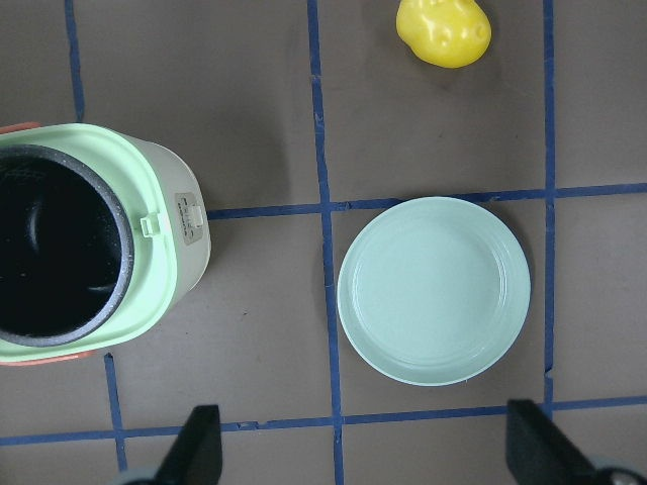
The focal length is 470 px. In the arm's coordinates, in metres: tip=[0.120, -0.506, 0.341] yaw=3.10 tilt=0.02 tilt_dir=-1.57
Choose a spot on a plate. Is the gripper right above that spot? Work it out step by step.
Plate: pixel (435, 288)
Where the gripper would land: (338, 276)
Offset right in the picture: about 0.103 m
Offset up in the picture: about -0.018 m
Picture right, in the arm's axes = (cos(yaw), sin(yaw)) = (cos(3.10), sin(3.10)) = (-0.999, 0.042)
Picture up, in the arm's axes = (-sin(yaw), cos(yaw)) = (-0.042, -0.999)
Move = offset right * picture right + offset up * picture up = 0.103 * (-0.999, 0.042) + (-0.018) * (-0.042, -0.999) = (-0.102, 0.022) m
New position = tip + move = (0.120, -0.506) + (-0.102, 0.022) = (0.018, -0.484) m
Length of the move = sqrt((-0.102)^2 + 0.022^2) = 0.104 m
Lined up (within 0.02 m)? 0.104 >= 0.02, so no
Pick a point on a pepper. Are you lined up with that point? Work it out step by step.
Pepper: pixel (444, 28)
Where the gripper would land: (338, 276)
Offset right in the picture: about 0.099 m
Offset up in the picture: about 0.234 m
Picture right, in the arm's axes = (cos(yaw), sin(yaw)) = (cos(3.10), sin(3.10)) = (-0.999, 0.042)
Picture up, in the arm's axes = (-sin(yaw), cos(yaw)) = (-0.042, -0.999)
Move = offset right * picture right + offset up * picture up = 0.099 * (-0.999, 0.042) + 0.234 * (-0.042, -0.999) = (-0.109, -0.230) m
New position = tip + move = (0.120, -0.506) + (-0.109, -0.230) = (0.011, -0.736) m
Length of the move = sqrt((-0.109)^2 + (-0.230)^2) = 0.255 m
Lined up (within 0.02 m)? 0.255 >= 0.02, so no
